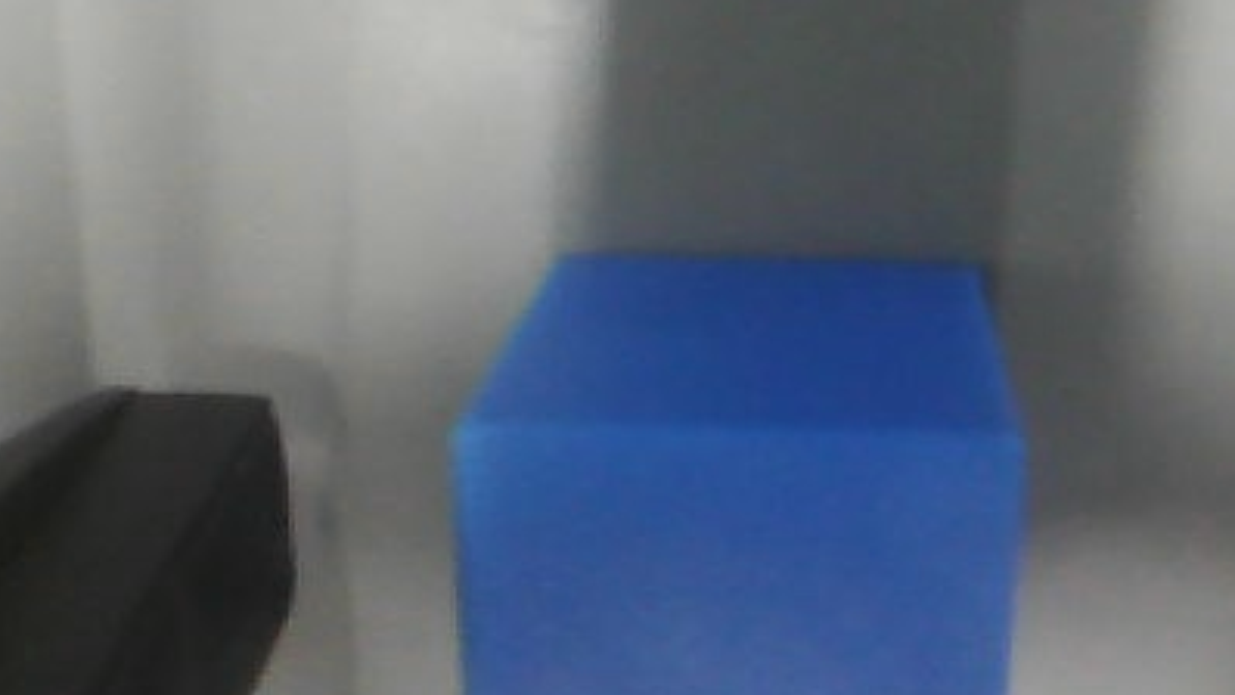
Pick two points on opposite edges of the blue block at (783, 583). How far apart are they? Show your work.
Actual size ≈ 3.4 cm
Opposite edges: (462, 579), (1014, 587)
Size in pixels = √((1014 − 462)² + (587 − 579)²) = 552 px
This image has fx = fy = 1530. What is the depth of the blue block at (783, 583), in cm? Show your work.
Distance = focal length × actual size / size in pixels = 1530 × 3.4 / 552 = 9.4 cm
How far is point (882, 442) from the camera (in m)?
0.09
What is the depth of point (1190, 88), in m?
0.12
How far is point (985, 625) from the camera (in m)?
0.10
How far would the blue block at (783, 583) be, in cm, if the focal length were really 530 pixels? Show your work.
Distance = focal length × actual size / size in pixels = 530 × 3.4 / 552 = 3.3 cm
